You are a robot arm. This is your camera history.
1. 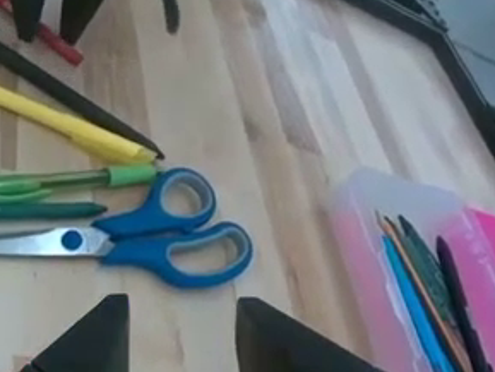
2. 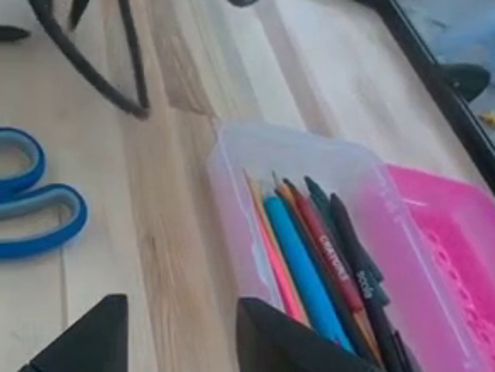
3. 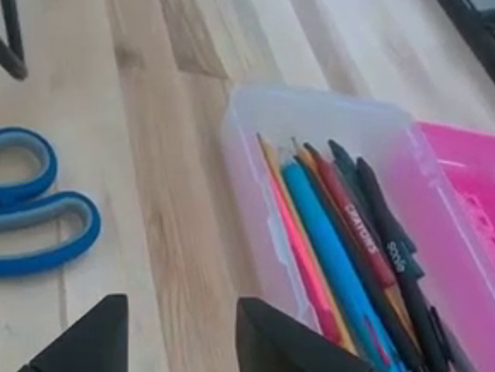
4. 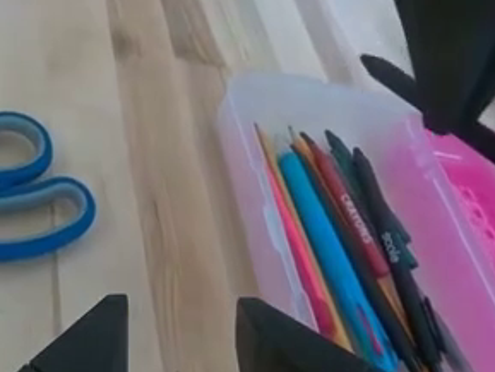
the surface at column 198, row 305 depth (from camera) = 26.0 cm
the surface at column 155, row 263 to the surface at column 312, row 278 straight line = 8.2 cm
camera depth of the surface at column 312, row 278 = 29.2 cm
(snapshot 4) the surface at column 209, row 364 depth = 24.6 cm
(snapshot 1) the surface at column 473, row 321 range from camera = 44.9 cm
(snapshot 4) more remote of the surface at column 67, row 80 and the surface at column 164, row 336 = the surface at column 67, row 80
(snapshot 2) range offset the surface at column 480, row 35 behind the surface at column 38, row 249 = 388.2 cm
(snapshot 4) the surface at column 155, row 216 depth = 27.8 cm
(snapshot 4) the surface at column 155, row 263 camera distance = 26.2 cm
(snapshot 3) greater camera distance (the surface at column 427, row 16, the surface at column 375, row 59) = the surface at column 427, row 16
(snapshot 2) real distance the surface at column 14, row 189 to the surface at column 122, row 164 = 8.1 cm
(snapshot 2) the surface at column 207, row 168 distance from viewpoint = 37.0 cm
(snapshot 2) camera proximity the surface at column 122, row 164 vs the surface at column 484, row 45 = the surface at column 122, row 164
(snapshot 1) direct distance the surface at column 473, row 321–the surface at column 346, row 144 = 17.3 cm
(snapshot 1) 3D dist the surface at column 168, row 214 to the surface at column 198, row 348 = 7.6 cm
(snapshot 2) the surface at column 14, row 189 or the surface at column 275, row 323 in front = the surface at column 275, row 323
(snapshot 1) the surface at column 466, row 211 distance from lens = 48.9 cm
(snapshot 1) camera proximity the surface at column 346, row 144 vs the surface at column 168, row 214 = the surface at column 168, row 214
